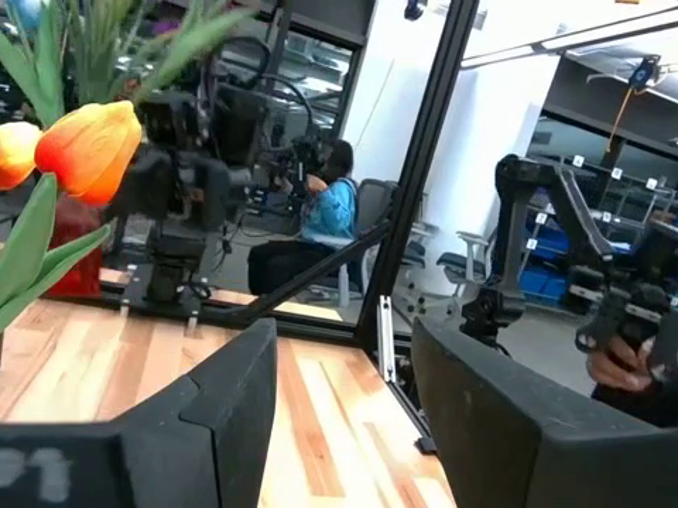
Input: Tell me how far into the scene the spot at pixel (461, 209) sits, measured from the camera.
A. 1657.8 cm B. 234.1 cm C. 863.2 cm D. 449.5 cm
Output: D. 449.5 cm
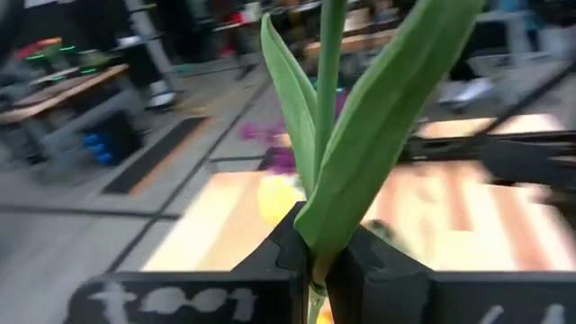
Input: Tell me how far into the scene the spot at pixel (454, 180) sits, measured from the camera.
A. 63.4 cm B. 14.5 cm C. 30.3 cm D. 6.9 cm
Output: A. 63.4 cm
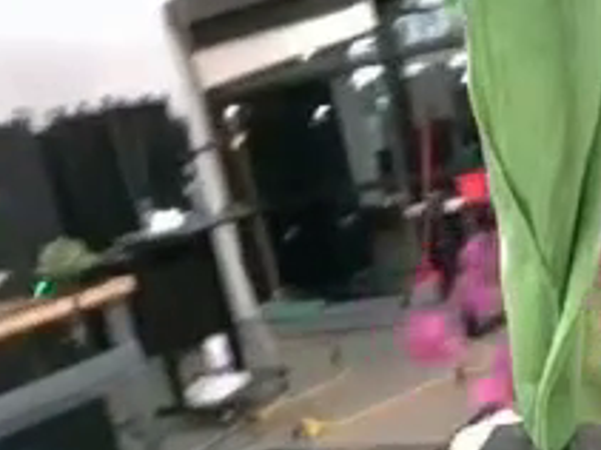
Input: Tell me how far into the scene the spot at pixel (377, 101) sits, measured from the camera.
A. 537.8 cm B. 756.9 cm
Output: A. 537.8 cm
